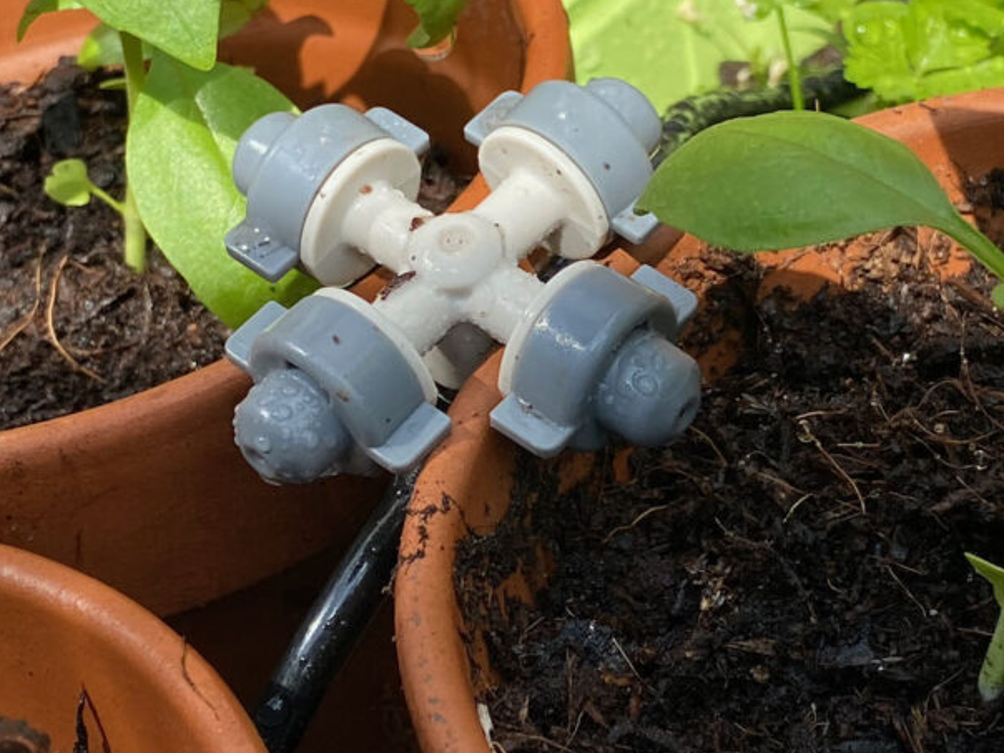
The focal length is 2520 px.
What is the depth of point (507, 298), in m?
0.34
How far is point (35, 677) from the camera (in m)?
0.35
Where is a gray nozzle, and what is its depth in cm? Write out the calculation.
Pixel: (290, 429)
Edge pixels: (253, 386), (328, 474)
Span in the image = √((328 - 253)² + (474 - 386)²) = 116 px
Physical span ≈ 1.5 cm
Distance = focal length × physical span / span in the image = 2520 × 1.5 / 116 = 32.6 cm
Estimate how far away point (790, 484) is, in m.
0.36
